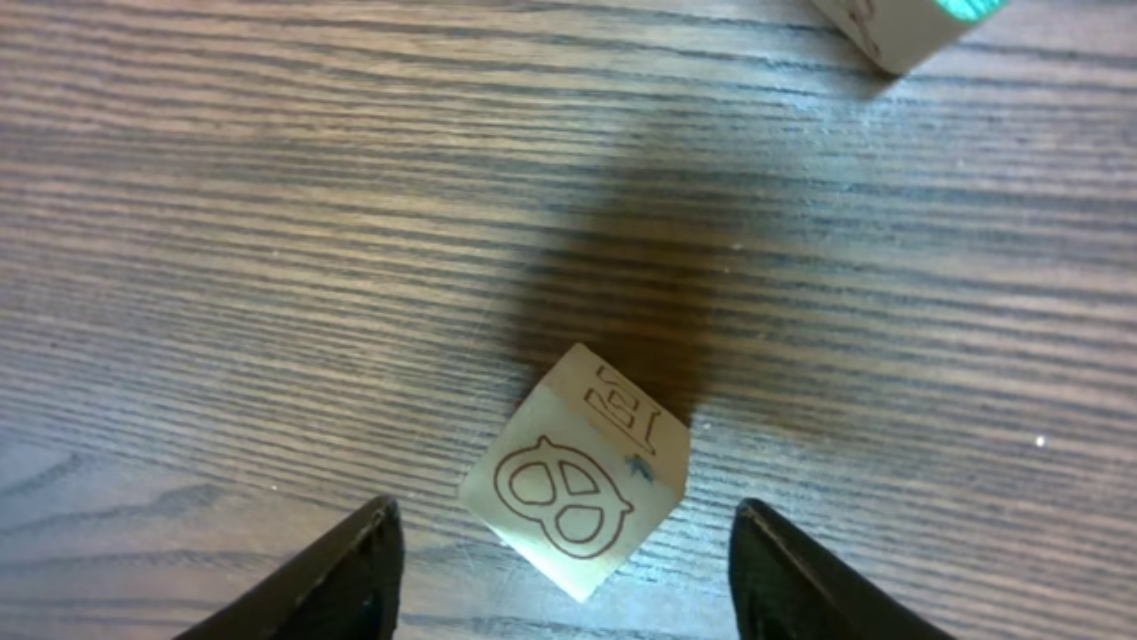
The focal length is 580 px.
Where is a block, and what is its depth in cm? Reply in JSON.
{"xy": [574, 486], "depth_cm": 9.4}
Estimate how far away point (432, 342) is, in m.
0.132
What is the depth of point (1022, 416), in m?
0.106
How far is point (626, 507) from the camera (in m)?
0.093
